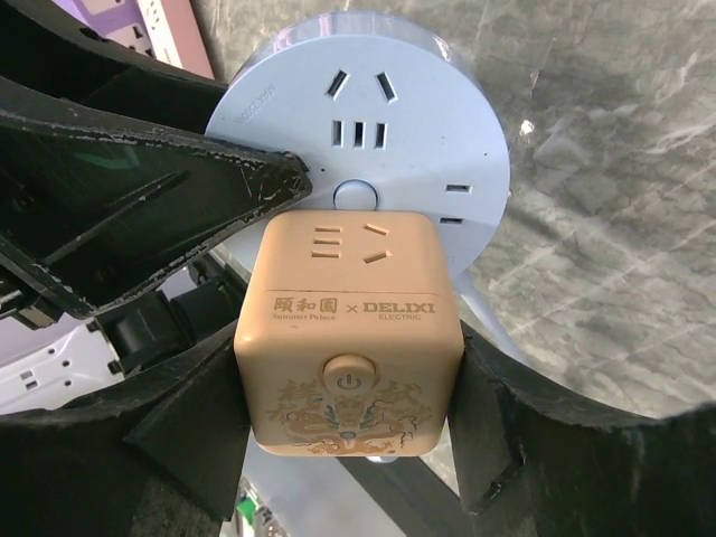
Prompt: Given 5 cm, is the tan cube plug near (349, 336) nearer the camera than that? (yes/no)
Response: No.

Prompt: The spot at pixel (641, 55) or the spot at pixel (357, 316), farther from camera?
Response: spot at pixel (641, 55)

Prompt: Can you tell if the spot at pixel (602, 92) is closer to the camera than the spot at pixel (189, 243)? (yes/no)
Response: No.

